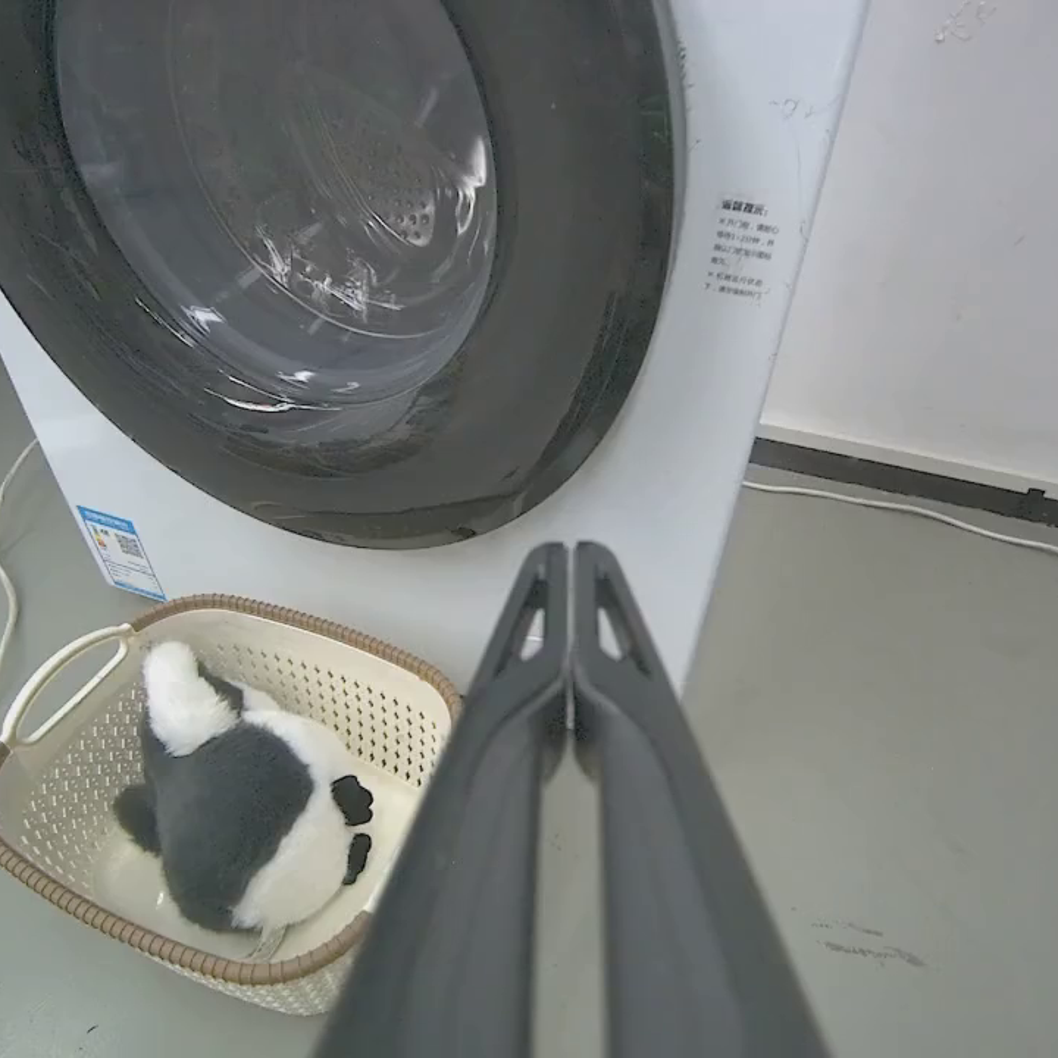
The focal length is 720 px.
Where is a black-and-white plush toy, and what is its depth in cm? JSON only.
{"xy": [246, 810], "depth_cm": 48.9}
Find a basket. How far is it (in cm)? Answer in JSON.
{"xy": [338, 678], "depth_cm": 59.8}
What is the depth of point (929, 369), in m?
0.893
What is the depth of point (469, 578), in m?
0.573
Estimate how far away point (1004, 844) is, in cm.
62.3
